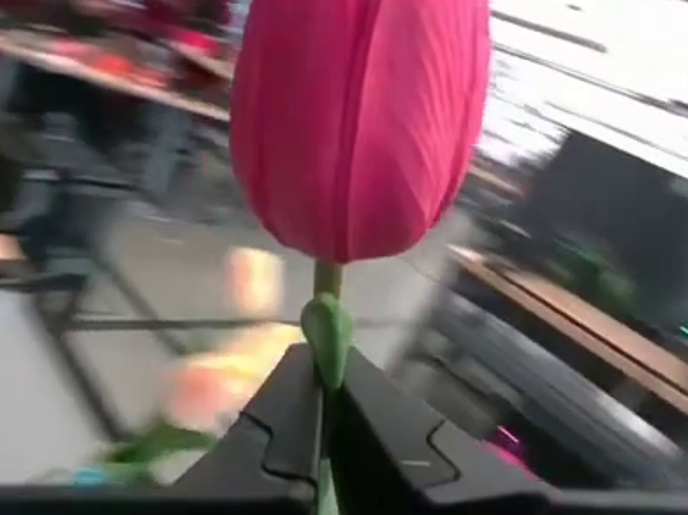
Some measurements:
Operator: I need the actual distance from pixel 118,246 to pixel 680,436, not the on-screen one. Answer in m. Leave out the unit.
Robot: 2.59
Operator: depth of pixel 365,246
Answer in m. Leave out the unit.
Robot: 0.09
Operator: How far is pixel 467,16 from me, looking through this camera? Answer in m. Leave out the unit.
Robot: 0.08
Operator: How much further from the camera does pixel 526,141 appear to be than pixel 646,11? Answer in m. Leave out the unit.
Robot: 0.51
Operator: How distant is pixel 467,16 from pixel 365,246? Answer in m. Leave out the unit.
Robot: 0.04
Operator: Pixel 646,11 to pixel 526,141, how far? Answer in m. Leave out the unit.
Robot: 0.90
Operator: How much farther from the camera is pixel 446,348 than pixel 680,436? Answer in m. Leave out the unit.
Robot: 0.59
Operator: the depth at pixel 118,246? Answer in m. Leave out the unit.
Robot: 2.85
